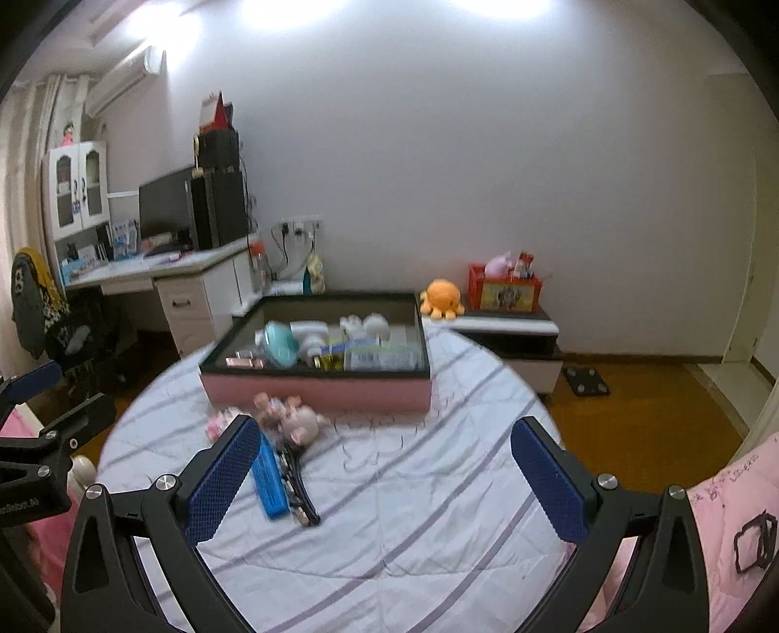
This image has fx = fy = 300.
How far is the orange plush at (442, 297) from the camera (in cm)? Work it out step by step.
True span ≈ 16.1 cm
Endpoints: (442, 279), (442, 317)
Span in the image = 317 - 279 = 38 px
Depth = focal length * true span / span in the image = 300 * 16.1 / 38 = 127.1 cm
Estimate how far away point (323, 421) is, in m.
0.298
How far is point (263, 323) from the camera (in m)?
0.516
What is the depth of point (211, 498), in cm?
6.7
